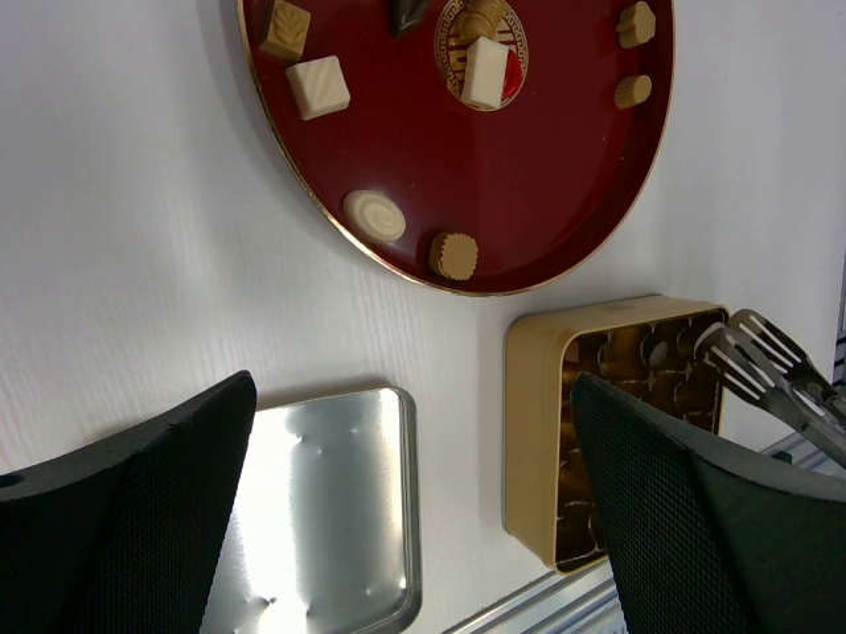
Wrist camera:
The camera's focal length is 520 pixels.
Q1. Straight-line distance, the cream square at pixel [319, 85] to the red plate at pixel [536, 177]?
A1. Roughly 0.163m.

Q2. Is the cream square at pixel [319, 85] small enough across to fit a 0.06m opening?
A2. Yes.

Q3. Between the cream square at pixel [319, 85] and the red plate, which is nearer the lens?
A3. The cream square.

